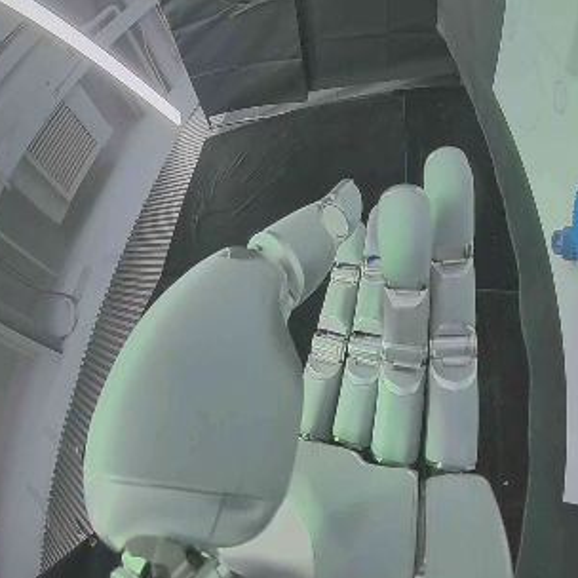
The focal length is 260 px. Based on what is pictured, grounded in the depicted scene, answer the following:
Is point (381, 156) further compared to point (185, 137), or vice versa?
point (185, 137)

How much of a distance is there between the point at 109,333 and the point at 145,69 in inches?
85.62

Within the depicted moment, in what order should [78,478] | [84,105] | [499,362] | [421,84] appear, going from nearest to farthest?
[499,362] → [78,478] → [421,84] → [84,105]

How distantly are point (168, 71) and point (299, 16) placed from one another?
1.991 meters

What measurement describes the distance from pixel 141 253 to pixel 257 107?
0.903m

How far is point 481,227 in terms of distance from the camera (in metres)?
0.664

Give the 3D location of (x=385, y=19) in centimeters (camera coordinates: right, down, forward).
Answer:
(40.6, -89.7, 82.0)

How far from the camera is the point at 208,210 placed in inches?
43.66

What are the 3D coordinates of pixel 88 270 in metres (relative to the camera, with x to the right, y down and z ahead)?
(-1.257, -0.093, 1.334)

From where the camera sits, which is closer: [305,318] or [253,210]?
[305,318]

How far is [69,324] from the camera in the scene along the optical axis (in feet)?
3.883

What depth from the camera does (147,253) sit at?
1.173 meters

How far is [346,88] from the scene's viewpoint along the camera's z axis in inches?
43.85

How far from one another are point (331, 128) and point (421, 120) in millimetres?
376

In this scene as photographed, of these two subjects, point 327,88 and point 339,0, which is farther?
point 327,88

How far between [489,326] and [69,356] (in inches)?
72.90

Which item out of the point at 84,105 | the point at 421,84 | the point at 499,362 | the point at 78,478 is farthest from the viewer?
the point at 84,105

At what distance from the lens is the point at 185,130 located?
1.604 m

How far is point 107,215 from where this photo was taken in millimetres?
1513

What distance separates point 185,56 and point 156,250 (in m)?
0.812

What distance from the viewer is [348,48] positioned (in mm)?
952

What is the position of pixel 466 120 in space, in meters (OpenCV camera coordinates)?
(0.705, -0.531, 0.806)

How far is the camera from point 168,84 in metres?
2.174
